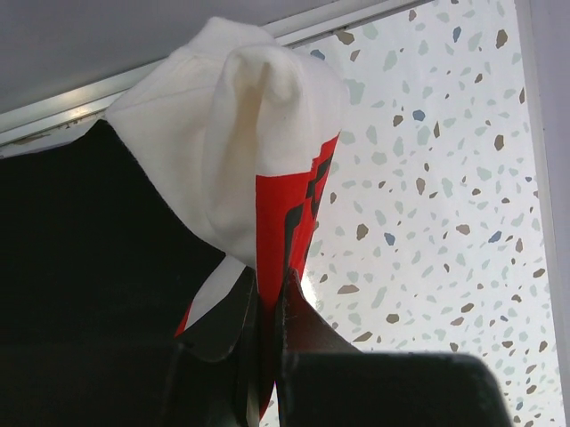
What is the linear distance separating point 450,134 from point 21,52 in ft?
1.423

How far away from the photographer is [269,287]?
115mm

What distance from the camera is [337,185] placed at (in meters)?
0.386

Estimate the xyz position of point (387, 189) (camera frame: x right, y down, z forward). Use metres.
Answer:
(0.112, -0.031, 0.401)

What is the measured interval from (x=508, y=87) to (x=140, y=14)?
405 millimetres

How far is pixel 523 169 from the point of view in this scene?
437 millimetres

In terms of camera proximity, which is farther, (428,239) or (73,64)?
(428,239)

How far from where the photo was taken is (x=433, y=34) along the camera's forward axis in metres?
0.369

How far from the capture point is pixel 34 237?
290mm

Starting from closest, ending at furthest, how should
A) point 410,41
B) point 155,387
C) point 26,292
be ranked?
point 155,387, point 26,292, point 410,41

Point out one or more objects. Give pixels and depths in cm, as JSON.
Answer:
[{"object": "black shirt", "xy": [80, 258], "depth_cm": 30.0}]

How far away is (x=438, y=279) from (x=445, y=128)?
0.627ft

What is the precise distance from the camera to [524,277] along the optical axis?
482 mm

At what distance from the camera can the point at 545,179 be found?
1.480ft

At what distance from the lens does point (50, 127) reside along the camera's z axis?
1.021 ft

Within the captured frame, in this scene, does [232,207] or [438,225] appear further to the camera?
[438,225]

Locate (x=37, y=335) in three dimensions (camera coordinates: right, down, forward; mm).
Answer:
(-224, 106, 304)

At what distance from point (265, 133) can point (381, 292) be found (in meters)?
0.374
